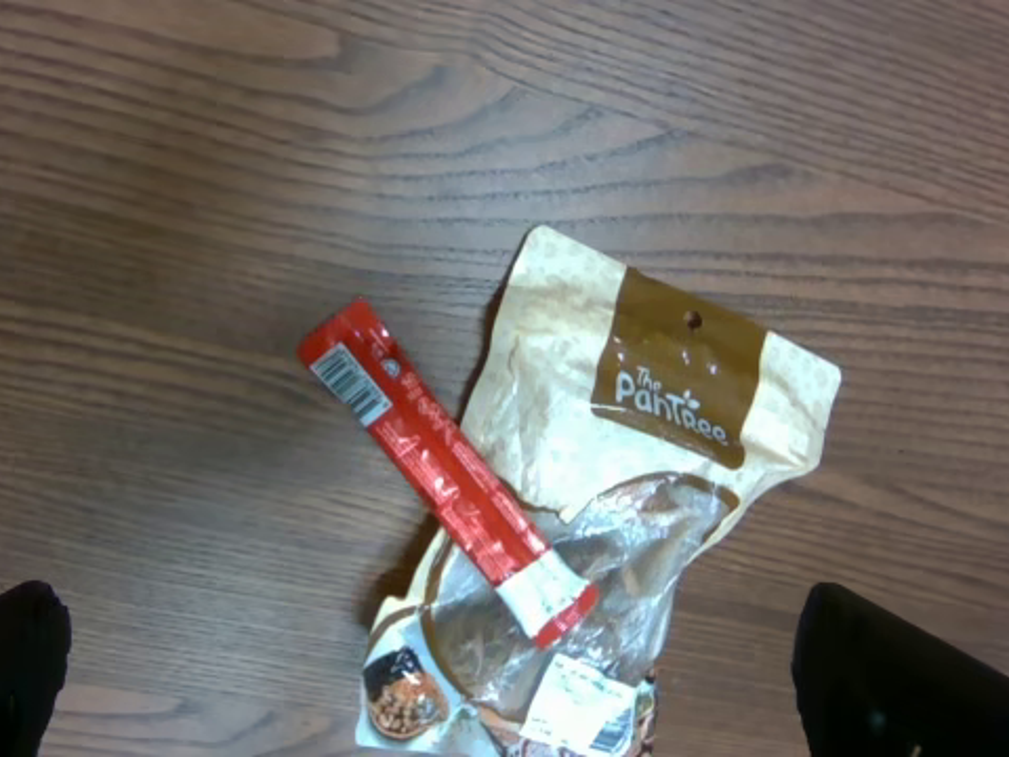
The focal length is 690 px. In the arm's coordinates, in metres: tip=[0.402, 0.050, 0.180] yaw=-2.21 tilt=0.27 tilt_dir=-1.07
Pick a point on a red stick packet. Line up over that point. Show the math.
Red stick packet: at (349, 354)
Going straight down, the gripper lands at: (367, 373)
Offset right in the image ≈ -0.008 m
Offset up in the image ≈ 0.007 m
Image right, in the arm's axes = (cos(yaw), sin(yaw)) = (cos(-2.21), sin(-2.21)) = (-0.597, -0.803)
Image up, in the arm's axes = (-sin(yaw), cos(yaw)) = (0.803, -0.597)
Move = offset right * image right + offset up * image up = -0.008 * (-0.597, -0.803) + 0.007 * (0.803, -0.597) = (0.010, 0.002) m
New position = tip + move = (0.402, 0.050) + (0.010, 0.002) = (0.412, 0.052) m
Length of the move = sqrt(0.010^2 + 0.002^2) = 0.010 m
Lined up before the move (within 0.02 m)? 0.010 < 0.02, so yes
